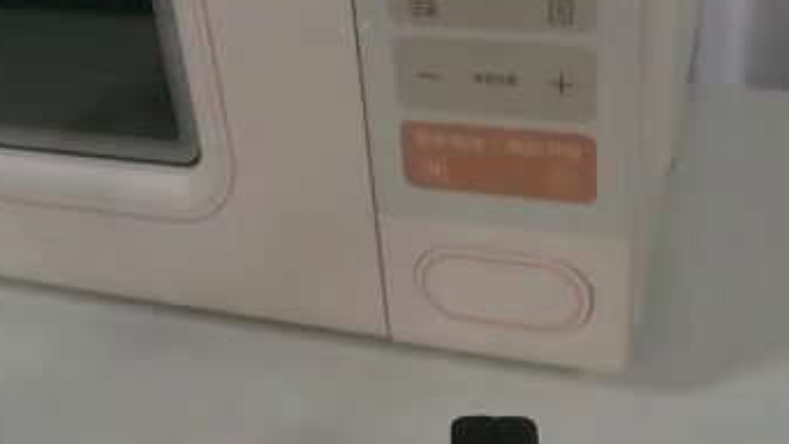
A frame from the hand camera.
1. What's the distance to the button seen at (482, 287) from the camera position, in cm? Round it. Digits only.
29
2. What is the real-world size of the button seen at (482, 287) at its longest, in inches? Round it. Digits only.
2
